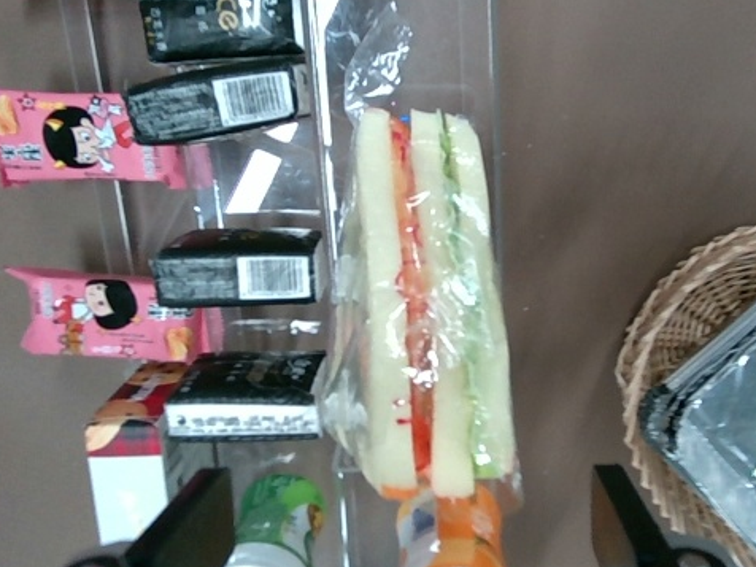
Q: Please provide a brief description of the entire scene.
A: The photo looks down on a brown surface holding a clear, divided container filled with packaged food and drink items. Several small black boxes and pink packets with a cartoon character lie on the left, beside a long item in transparent wrapping. A basket holding a shiny silver package is partly visible on the right, and dark gripper fingers appear at the lower edge.
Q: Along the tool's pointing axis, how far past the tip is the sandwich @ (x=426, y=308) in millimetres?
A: 52 millimeters.
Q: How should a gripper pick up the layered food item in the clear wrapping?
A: It should grip the item gently across its sides with light, even pressure so that the soft layers are not crushed.
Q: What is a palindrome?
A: A palindrome is a word or phrase that reads the same forwards and backwards.
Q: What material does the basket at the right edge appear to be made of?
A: Woven wicker or a similar fibre
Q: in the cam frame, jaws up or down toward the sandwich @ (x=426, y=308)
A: Up.
